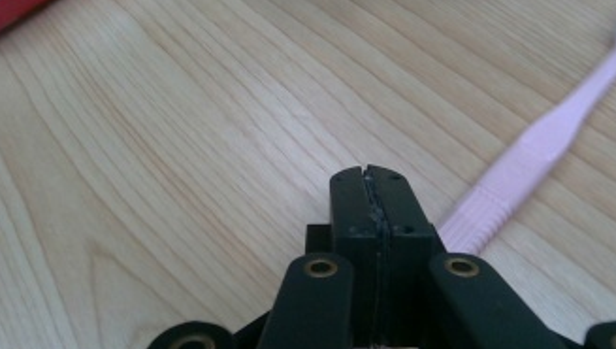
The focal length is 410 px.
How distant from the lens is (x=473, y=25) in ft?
0.462

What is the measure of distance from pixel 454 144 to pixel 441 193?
0.056 ft

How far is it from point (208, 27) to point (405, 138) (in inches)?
3.54

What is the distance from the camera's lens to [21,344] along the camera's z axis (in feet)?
0.374

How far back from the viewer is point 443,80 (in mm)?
132

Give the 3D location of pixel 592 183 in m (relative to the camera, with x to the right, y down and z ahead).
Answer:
(0.079, 0.003, 0.109)

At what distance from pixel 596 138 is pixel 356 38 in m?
0.083

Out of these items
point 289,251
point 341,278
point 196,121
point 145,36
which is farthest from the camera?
point 145,36

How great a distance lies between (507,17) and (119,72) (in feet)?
0.467

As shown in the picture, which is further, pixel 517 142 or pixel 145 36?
pixel 145 36

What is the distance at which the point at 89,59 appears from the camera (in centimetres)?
16.2

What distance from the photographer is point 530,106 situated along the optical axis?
0.123 metres

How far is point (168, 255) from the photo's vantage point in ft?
0.391

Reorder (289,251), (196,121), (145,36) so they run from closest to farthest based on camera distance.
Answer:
1. (289,251)
2. (196,121)
3. (145,36)

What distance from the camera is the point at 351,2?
155mm

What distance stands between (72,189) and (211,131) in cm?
4.8

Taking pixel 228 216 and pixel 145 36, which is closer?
pixel 228 216

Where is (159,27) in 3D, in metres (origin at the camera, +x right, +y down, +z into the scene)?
(-0.058, -0.058, 0.164)

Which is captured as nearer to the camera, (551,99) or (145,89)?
(551,99)

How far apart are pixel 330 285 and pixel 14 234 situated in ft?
0.376

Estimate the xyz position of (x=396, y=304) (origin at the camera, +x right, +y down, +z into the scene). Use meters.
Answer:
(0.016, 0.024, 0.075)

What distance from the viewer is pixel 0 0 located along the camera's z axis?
16.3cm

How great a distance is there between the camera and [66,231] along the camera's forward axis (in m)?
0.128
